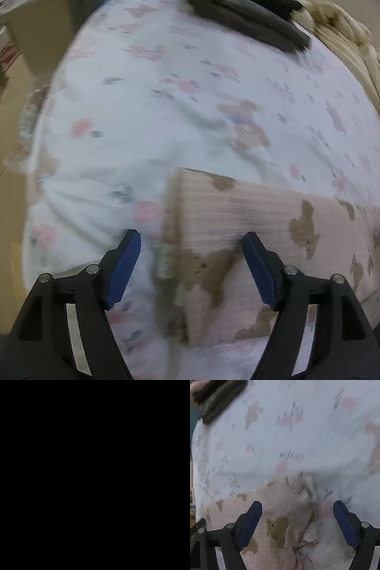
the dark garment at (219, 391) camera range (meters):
0.309
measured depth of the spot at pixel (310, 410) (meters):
0.164
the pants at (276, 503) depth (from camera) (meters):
0.151
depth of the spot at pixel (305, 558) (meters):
0.138
